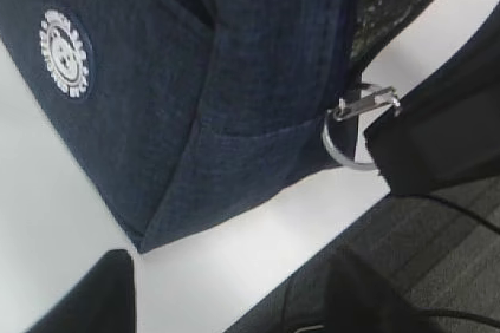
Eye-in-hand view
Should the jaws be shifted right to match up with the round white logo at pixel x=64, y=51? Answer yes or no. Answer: no
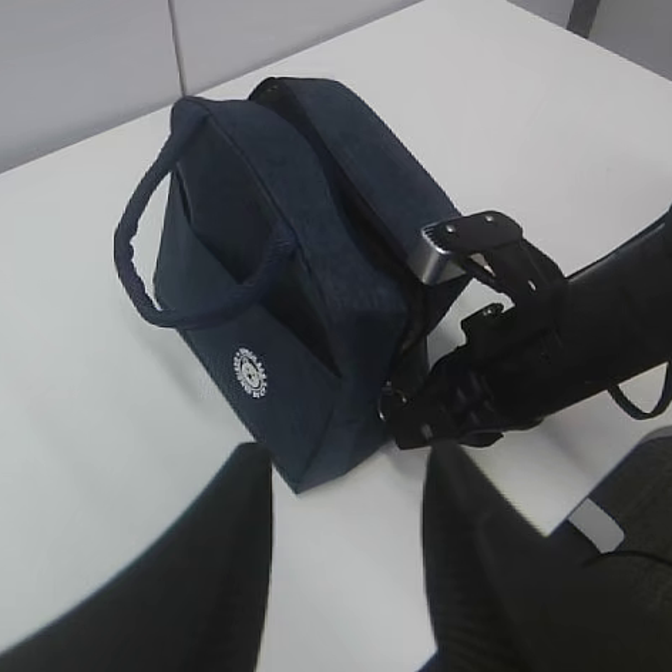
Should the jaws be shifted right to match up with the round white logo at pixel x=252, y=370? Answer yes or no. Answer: no
